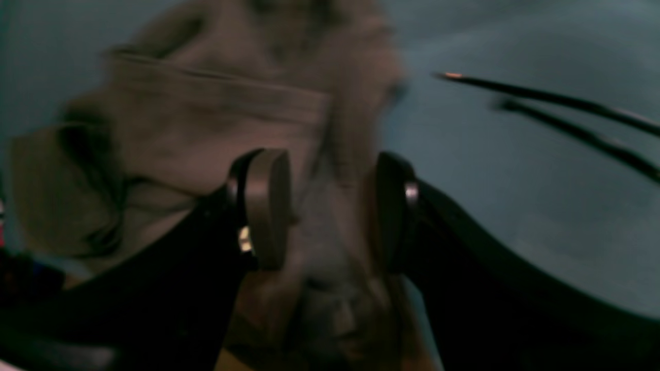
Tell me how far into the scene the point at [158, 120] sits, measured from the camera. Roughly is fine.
Around 6 in.
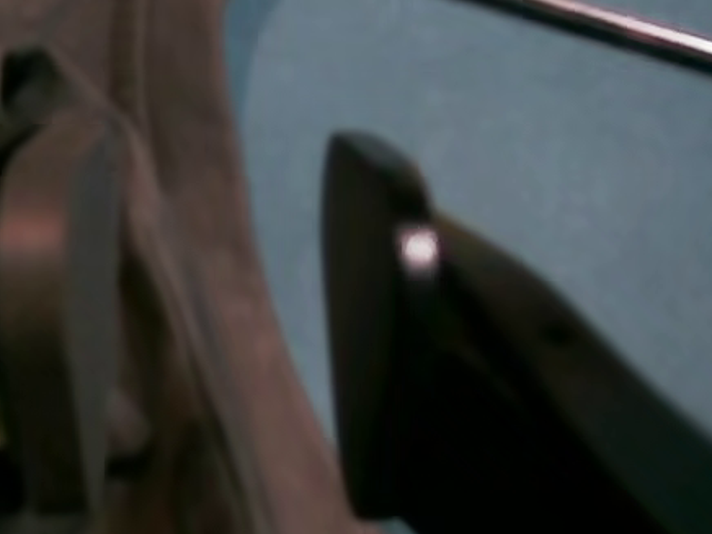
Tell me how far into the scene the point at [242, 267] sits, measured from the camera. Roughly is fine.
Around 7 in.
